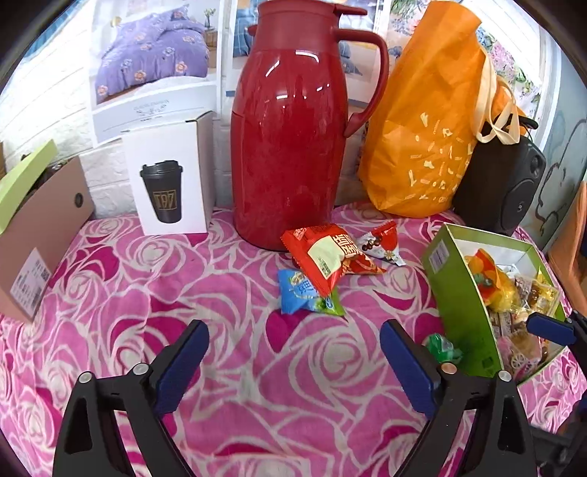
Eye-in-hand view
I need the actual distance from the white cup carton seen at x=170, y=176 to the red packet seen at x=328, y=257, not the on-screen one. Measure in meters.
Around 0.195 m

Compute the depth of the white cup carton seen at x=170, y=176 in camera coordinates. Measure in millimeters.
Around 216 mm

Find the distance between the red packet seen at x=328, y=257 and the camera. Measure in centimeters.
Around 20.6 cm

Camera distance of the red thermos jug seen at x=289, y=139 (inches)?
Around 7.8 in

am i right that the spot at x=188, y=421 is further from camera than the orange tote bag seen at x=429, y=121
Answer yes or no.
No

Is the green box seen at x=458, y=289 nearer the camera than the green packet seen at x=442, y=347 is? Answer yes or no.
No

